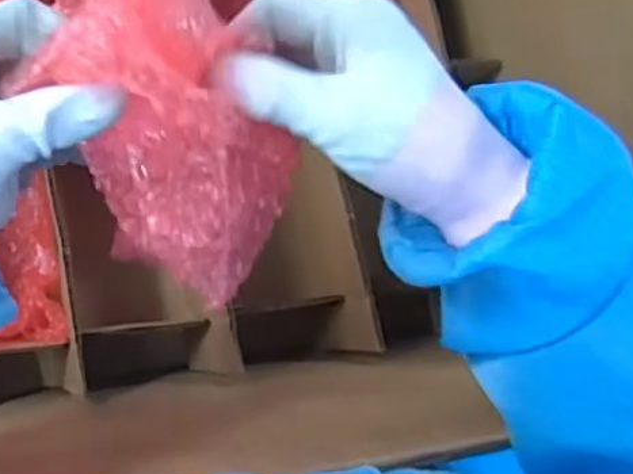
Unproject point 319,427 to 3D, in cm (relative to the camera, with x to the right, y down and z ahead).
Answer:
(-0.1, 8.9, 37.9)

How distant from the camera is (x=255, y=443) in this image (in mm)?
367

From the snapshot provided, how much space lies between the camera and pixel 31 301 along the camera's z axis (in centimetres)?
49.2

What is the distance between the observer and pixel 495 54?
21.91 inches

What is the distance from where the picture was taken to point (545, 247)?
26.4 cm

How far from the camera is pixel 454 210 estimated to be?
283mm

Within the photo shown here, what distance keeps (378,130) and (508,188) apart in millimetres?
50

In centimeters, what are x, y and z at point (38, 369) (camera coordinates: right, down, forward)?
(-20.0, 9.5, 53.1)

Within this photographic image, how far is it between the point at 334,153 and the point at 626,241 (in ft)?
0.34

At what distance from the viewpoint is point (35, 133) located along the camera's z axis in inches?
9.27

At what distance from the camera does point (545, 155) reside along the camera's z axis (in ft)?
0.87

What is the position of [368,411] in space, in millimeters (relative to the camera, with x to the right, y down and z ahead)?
(22, 84, 393)

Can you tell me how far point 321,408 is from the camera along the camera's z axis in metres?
0.41

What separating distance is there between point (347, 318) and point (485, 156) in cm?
25.6

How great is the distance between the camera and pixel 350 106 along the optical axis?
26.6 centimetres

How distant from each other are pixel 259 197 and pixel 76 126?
87 mm
